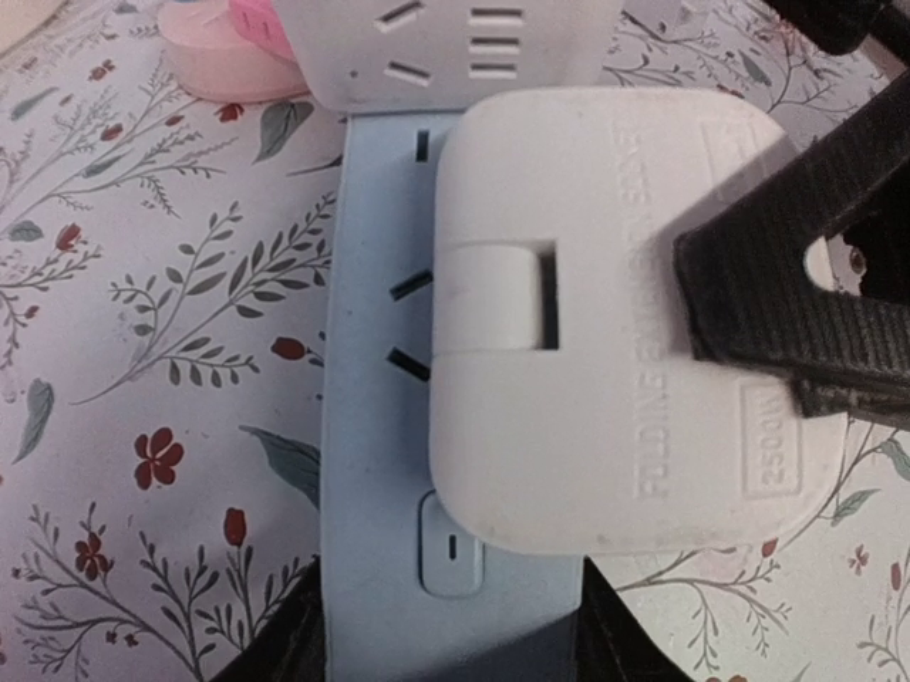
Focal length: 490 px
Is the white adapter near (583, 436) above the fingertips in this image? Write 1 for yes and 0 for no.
1
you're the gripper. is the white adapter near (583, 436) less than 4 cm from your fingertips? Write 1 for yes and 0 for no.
0
